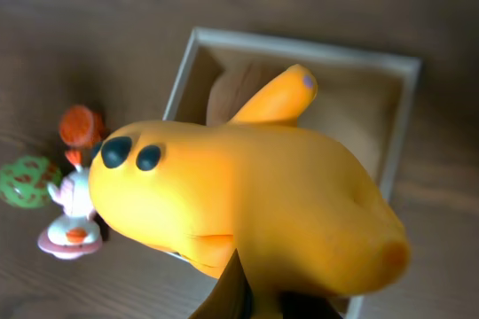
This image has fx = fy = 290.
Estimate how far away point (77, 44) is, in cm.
42.4
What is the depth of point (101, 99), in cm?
39.6
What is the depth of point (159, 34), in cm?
38.9
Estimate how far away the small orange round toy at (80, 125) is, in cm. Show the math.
Actual size ≈ 5.6 cm
Edges: (59, 125), (103, 125)
Apparent size = 103 - 59 = 44 px
Depth = focal length × actual size / apparent size = 290 × 5.6 / 44 = 36.9 cm
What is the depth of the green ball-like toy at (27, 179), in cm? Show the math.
Actual size ≈ 6.4 cm
Edges: (14, 205), (41, 156)
Apparent size = √((41 - 14)² + (205 - 156)²) = 56 px
Depth = focal length × actual size / apparent size = 290 × 6.4 / 56 = 33.1 cm
